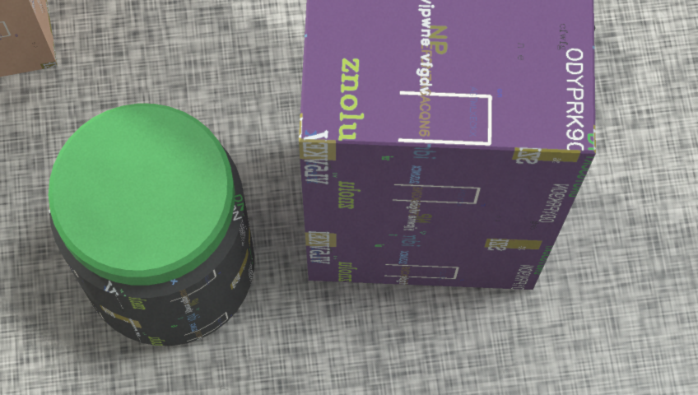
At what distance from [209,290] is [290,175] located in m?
0.10

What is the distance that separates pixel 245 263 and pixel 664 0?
237mm

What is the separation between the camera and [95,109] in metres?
0.68

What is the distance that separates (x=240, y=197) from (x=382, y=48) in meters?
0.10

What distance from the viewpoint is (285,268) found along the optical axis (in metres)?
0.65

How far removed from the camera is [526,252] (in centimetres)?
59.6

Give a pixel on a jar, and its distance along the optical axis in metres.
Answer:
[153,223], 0.548 metres

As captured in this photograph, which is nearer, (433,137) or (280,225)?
(433,137)

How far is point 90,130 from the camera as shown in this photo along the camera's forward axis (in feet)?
1.84

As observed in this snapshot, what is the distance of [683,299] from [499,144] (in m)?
0.20

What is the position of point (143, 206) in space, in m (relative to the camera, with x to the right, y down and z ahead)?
(-0.075, 0.003, 0.550)

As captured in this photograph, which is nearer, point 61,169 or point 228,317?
point 61,169

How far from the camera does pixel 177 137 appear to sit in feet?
1.83

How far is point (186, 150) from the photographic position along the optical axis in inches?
21.96

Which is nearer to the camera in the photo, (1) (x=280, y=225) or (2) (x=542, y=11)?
(2) (x=542, y=11)

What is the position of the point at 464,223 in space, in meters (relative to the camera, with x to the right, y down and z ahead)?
(0.043, 0.010, 0.564)

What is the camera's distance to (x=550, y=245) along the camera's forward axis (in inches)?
23.09

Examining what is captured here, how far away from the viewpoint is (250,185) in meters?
0.66
